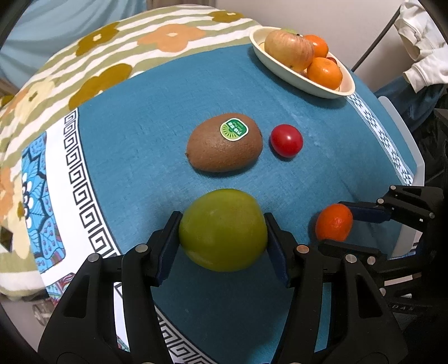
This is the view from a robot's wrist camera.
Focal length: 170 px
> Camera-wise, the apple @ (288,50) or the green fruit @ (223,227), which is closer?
the green fruit
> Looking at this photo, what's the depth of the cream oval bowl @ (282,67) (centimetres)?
17.7 centimetres
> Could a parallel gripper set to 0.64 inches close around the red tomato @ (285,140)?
no
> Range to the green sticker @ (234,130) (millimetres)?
126 millimetres
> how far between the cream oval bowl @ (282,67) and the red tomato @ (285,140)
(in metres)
0.106 metres
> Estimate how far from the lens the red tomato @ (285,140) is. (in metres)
0.147 metres
